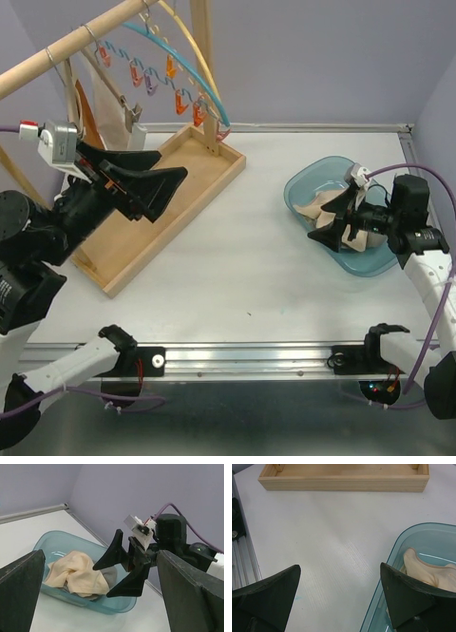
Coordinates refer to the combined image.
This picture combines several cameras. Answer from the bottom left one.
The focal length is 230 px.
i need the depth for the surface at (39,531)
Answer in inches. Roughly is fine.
Close to 36 inches.
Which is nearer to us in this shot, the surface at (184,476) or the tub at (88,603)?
Looks like the tub at (88,603).
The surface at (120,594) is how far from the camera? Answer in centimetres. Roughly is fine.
Its depth is about 53 centimetres.
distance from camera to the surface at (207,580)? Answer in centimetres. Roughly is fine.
It's 9 centimetres away.
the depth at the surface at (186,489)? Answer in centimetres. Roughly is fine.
Approximately 82 centimetres.
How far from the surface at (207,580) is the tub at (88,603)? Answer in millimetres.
My estimate is 625 millimetres.
